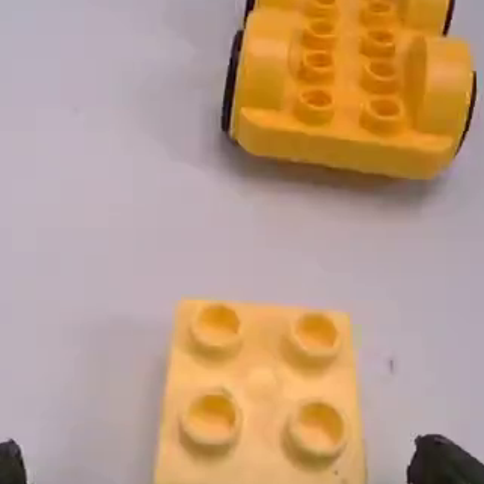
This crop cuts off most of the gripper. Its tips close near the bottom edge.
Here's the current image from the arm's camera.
Query: Are the gripper fingertips closer than 0.9 cm to the block at 264,379? Yes or no?
Result: no
